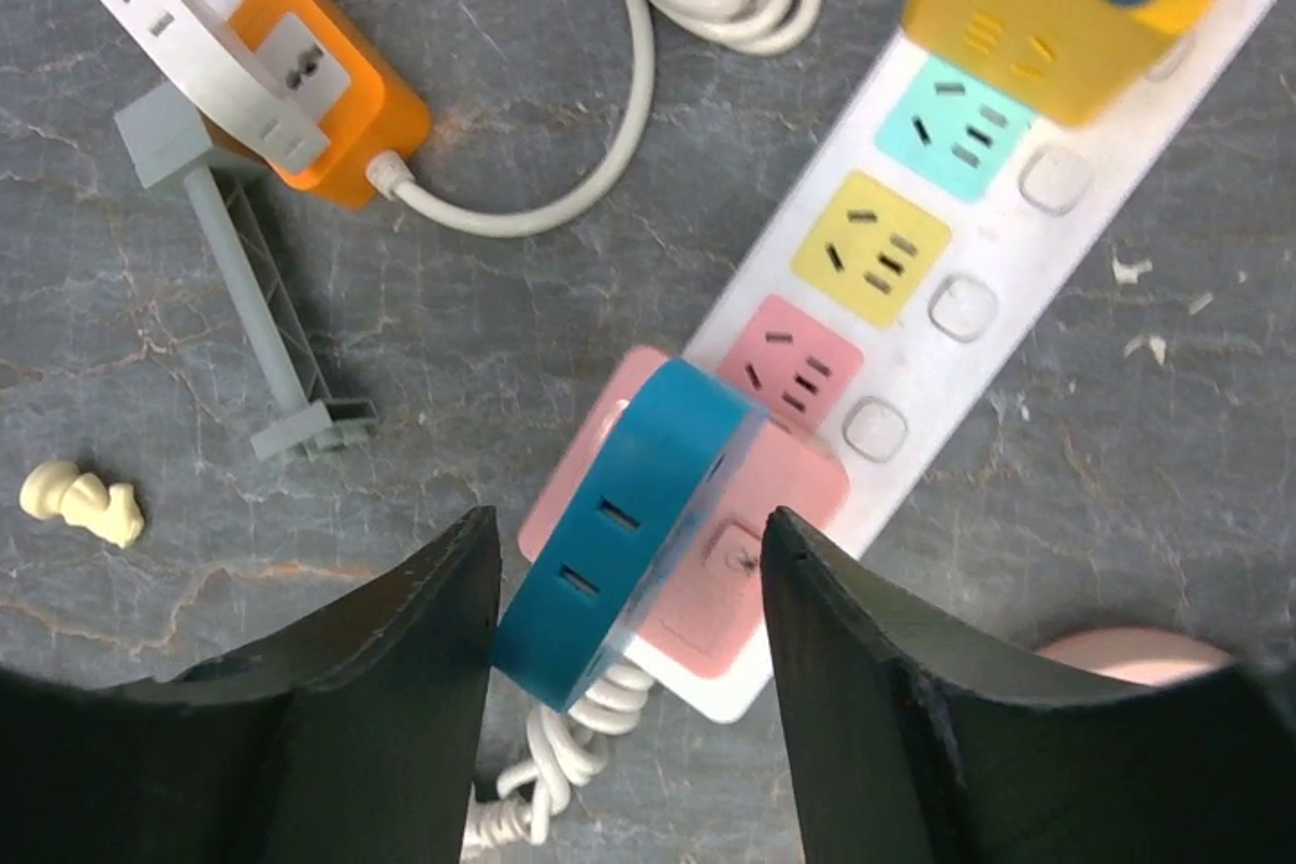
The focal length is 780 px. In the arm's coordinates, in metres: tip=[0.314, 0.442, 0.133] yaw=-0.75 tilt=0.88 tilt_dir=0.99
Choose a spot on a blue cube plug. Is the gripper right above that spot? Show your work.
Blue cube plug: at (638, 486)
Spot straight below the gripper: (632, 522)
Error right in the image ≈ 0.006 m
Error up in the image ≈ 0.008 m
Image right, in the arm's axes = (cos(yaw), sin(yaw)) = (cos(-0.75), sin(-0.75)) = (0.732, -0.682)
Image up, in the arm's axes = (-sin(yaw), cos(yaw)) = (0.682, 0.732)
Move = error right × image right + error up × image up = 0.006 × (0.732, -0.682) + 0.008 × (0.682, 0.732) = (0.010, 0.002) m
Goal = tip + move = (0.314, 0.442) + (0.010, 0.002) = (0.324, 0.444) m
Length of the move = √(0.010² + 0.002²) = 0.010 m
Lined up (within 0.02 m)? 0.010 < 0.02, so yes
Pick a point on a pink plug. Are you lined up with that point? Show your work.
Pink plug: at (782, 486)
Spot straight below the gripper: (632, 522)
Error right in the image ≈ 0.028 m
Error up in the image ≈ 0.003 m
Image right, in the arm's axes = (cos(yaw), sin(yaw)) = (cos(-0.75), sin(-0.75)) = (0.732, -0.682)
Image up, in the arm's axes = (-sin(yaw), cos(yaw)) = (0.682, 0.732)
Move = error right × image right + error up × image up = 0.028 × (0.732, -0.682) + 0.003 × (0.682, 0.732) = (0.023, -0.017) m
Goal = tip + move = (0.314, 0.442) + (0.023, -0.017) = (0.337, 0.425) m
Length of the move = √(0.023² + (-0.017)²) = 0.029 m
Lined up (within 0.02 m)? 0.029 ≥ 0.02, so no
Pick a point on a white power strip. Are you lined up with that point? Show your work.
White power strip: at (908, 369)
Spot straight below the gripper: (632, 522)
Error right in the image ≈ 0.062 m
Error up in the image ≈ 0.033 m
Image right, in the arm's axes = (cos(yaw), sin(yaw)) = (cos(-0.75), sin(-0.75)) = (0.732, -0.682)
Image up, in the arm's axes = (-sin(yaw), cos(yaw)) = (0.682, 0.732)
Move = error right × image right + error up × image up = 0.062 × (0.732, -0.682) + 0.033 × (0.682, 0.732) = (0.068, -0.018) m
Goal = tip + move = (0.314, 0.442) + (0.068, -0.018) = (0.382, 0.424) m
Length of the move = √(0.068² + (-0.018)²) = 0.070 m
Lined up (within 0.02 m)? 0.070 ≥ 0.02, so no
